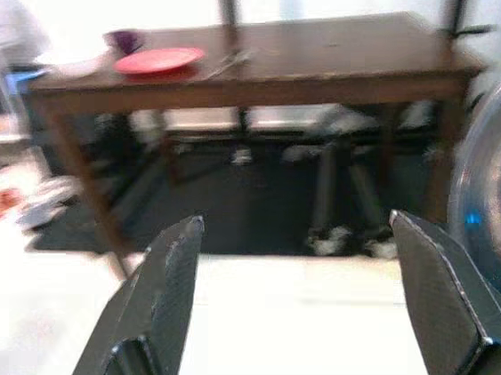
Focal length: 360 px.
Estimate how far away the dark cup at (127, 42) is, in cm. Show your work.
True size ≈ 9.4 cm
Opposite edges: (106, 42), (143, 42)
Apparent size = 143 - 106 = 37 px
Depth = focal length * true size / apparent size = 360 * 9.4 / 37 = 91.5 cm
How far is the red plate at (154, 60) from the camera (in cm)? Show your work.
True size ≈ 21.3 cm
Opposite edges: (114, 66), (203, 55)
Apparent size = sqrt((203 - 114)^2 + (66 - 55)^2) = 90 px
Depth = focal length * true size / apparent size = 360 * 21.3 / 90 = 85.2 cm
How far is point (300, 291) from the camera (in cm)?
105.1
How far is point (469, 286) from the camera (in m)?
0.074
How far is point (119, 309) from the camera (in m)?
0.071
